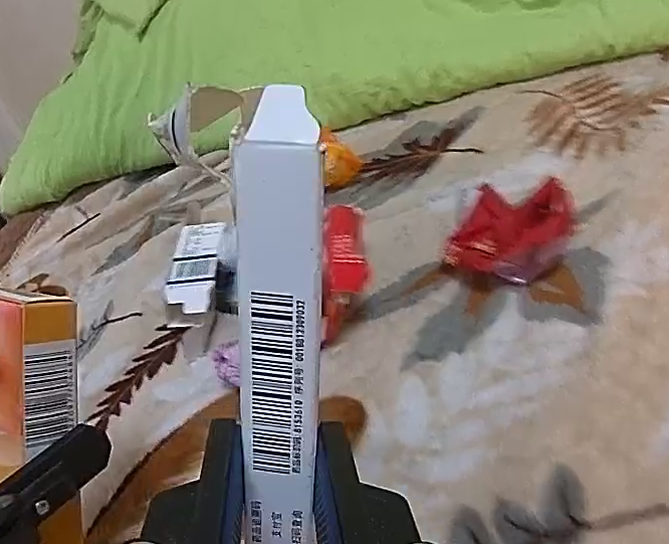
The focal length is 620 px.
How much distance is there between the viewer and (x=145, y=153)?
69.9 cm

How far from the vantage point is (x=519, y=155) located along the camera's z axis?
1.430 feet

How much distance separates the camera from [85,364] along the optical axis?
1.413 ft

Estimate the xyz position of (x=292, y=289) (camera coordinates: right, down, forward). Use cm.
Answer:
(-0.7, 0.3, 10.5)

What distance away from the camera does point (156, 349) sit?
41.7 cm

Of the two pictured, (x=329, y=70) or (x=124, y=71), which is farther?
(x=124, y=71)

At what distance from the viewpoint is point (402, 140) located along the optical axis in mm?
544

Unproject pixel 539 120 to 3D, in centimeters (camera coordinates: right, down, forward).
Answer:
(16.6, -12.1, 46.7)

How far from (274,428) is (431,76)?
0.511 metres

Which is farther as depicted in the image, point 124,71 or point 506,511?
point 124,71

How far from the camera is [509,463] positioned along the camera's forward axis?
237 mm

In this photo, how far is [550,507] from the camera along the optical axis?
0.211 m

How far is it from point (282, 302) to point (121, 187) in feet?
2.240

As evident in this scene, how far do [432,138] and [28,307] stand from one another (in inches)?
16.08

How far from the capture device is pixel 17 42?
1.117 metres

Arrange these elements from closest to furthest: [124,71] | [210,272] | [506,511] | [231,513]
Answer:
[231,513] < [506,511] < [210,272] < [124,71]

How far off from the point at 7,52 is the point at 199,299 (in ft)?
3.522
